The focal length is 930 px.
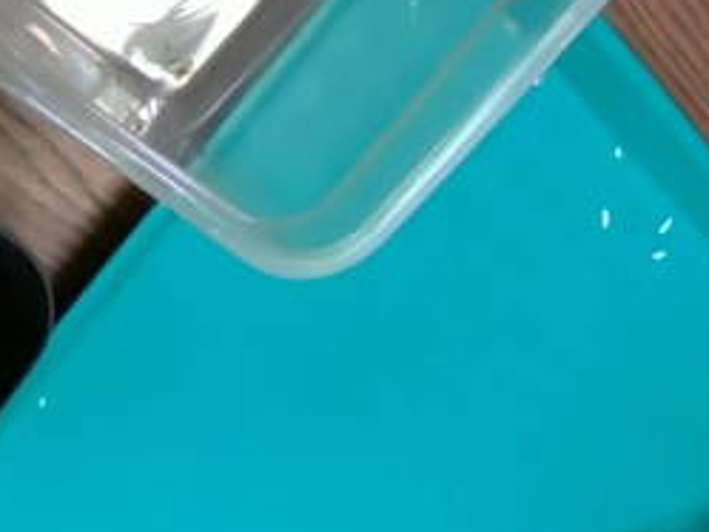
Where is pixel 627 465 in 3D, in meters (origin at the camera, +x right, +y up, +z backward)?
(0.107, -0.081, -0.400)

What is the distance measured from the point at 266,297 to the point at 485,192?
8.0 cm

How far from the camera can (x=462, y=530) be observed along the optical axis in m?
0.373

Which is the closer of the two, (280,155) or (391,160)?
(391,160)

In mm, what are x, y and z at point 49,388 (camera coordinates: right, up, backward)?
(-92, -37, -270)

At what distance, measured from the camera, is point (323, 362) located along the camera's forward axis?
31.2 cm

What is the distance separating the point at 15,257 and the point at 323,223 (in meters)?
0.114

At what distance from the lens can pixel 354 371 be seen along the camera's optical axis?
0.320 metres

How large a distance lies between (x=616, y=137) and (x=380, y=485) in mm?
146

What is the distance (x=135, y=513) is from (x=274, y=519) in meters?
0.053

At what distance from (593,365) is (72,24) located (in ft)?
0.763

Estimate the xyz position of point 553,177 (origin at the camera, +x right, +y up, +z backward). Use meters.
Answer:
(0.064, 0.029, -0.325)

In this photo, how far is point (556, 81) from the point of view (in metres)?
0.310

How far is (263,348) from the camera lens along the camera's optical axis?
0.300 metres

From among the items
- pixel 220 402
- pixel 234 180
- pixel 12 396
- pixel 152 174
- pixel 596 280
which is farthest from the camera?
pixel 596 280

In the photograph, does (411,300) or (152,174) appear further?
(411,300)

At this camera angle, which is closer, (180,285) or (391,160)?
(391,160)

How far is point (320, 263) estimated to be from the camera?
17.2cm

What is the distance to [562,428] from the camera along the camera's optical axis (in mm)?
374

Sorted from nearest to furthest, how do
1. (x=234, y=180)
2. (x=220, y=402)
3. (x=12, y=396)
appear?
(x=12, y=396) < (x=234, y=180) < (x=220, y=402)

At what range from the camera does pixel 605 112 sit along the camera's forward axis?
0.321 meters

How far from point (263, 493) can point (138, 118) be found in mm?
145

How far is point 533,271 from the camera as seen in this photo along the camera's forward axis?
33.7 cm
